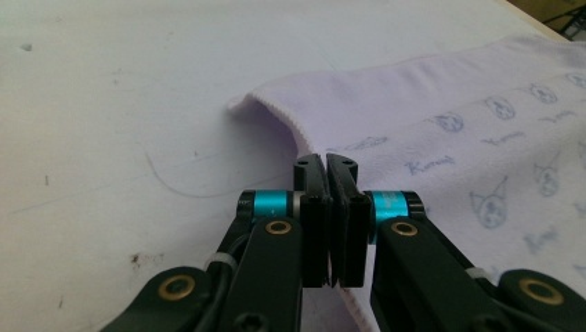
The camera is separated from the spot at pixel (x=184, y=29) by 22.2 centimeters.
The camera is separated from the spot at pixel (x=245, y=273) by 5.8 centimeters.
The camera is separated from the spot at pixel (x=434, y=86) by 23.7 centimeters.
